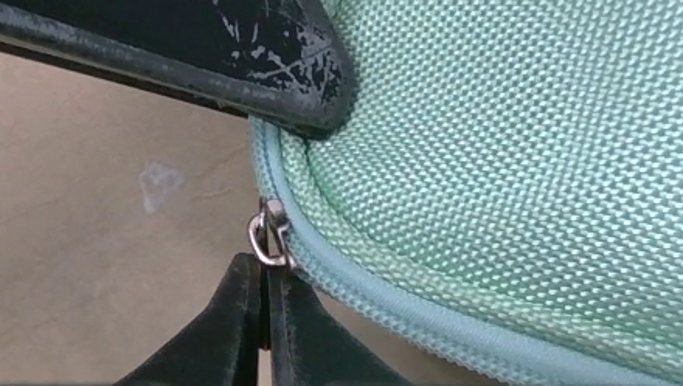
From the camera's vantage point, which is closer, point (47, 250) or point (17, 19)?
point (17, 19)

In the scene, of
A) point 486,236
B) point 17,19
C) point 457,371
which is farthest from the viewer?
point 457,371

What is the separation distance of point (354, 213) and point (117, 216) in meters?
0.127

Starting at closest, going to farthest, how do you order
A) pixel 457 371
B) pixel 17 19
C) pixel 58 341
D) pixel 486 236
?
1. pixel 17 19
2. pixel 486 236
3. pixel 457 371
4. pixel 58 341

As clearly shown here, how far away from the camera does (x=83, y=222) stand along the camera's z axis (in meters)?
0.227

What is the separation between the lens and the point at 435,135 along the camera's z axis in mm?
120

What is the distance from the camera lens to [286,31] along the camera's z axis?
116 millimetres

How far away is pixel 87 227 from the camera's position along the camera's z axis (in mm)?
227

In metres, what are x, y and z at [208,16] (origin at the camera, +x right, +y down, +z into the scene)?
(-0.021, -0.028, 0.107)

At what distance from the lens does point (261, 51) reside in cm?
11.3

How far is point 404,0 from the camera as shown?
128mm

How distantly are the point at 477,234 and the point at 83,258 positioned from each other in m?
0.157

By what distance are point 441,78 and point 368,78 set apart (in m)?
0.014

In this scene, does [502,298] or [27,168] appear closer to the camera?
[502,298]

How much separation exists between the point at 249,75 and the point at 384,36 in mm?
29

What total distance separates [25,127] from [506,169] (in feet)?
0.631

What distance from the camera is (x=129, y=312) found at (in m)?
0.218

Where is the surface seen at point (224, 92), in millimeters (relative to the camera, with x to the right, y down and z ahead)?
(-20, -17, 111)

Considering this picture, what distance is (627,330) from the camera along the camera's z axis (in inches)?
4.37

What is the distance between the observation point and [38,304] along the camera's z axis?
8.88 inches

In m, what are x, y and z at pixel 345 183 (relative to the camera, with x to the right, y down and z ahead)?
(0.000, -0.002, 0.128)
